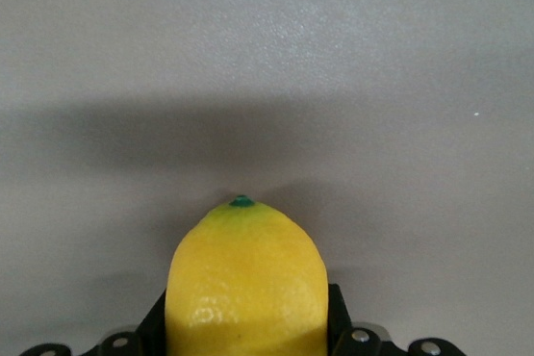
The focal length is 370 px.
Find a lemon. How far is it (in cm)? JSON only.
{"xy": [247, 293], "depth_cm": 11.1}
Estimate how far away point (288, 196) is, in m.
0.16
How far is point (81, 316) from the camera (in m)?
0.16
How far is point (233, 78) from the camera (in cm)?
14.4
